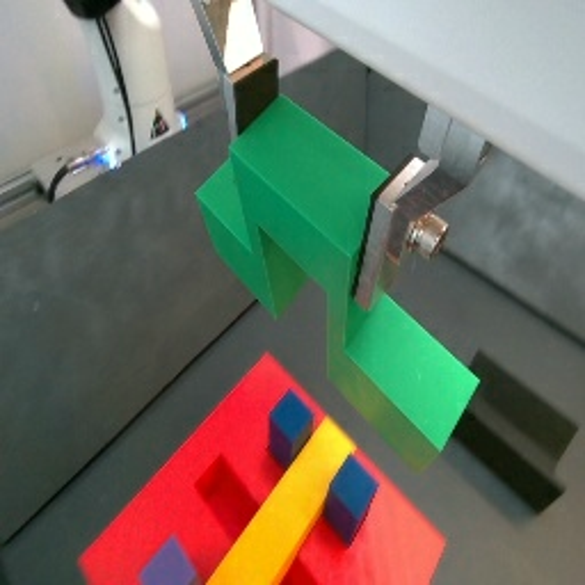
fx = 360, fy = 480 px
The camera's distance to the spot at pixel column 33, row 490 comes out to 368mm.
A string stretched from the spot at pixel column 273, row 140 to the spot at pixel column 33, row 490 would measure 393mm.
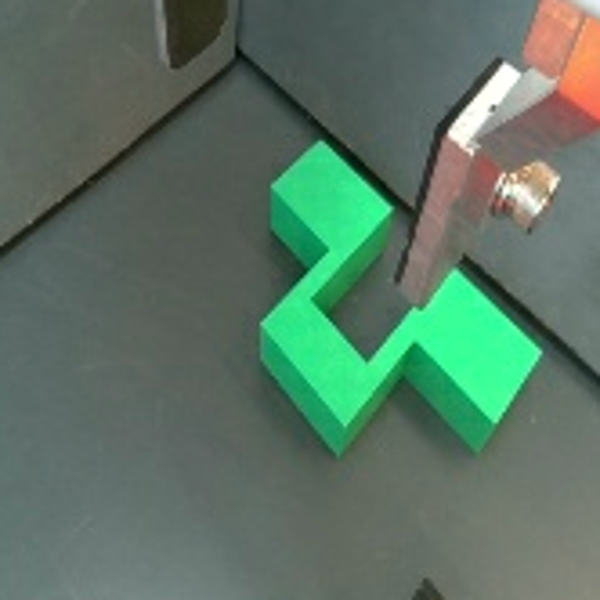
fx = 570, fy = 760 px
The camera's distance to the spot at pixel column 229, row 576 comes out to 275mm.
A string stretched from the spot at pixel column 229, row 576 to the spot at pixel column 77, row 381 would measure 117mm.
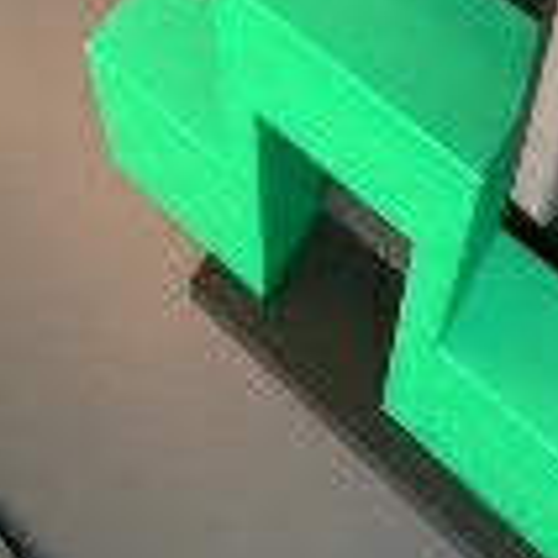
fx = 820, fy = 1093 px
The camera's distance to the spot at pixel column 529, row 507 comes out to 206mm.
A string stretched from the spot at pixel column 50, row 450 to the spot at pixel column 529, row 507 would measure 206mm.
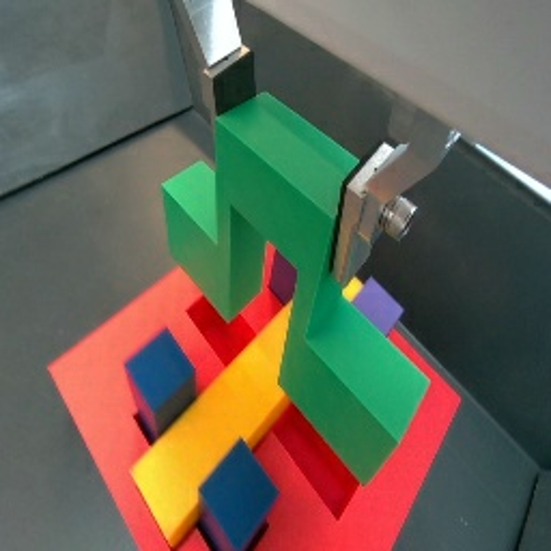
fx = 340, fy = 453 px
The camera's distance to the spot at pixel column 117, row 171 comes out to 422mm.
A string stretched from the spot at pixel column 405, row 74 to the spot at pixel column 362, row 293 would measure 187mm.
